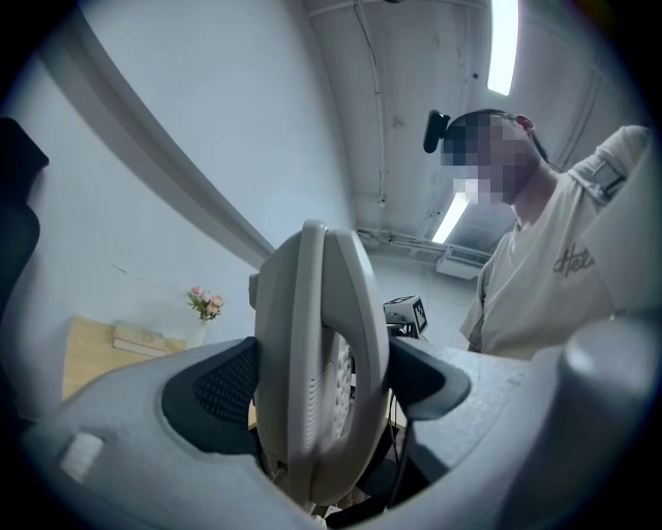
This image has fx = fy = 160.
Depth reading at the point at (220, 202)?
2.2 feet

The point at (373, 215) or the point at (383, 282), which one's closer?
the point at (373, 215)

Check whether the point at (438, 217) lies at a greater depth than the point at (222, 260).
yes

What's the spatial distance between the point at (343, 208) and the point at (373, 215)?
2.7 feet

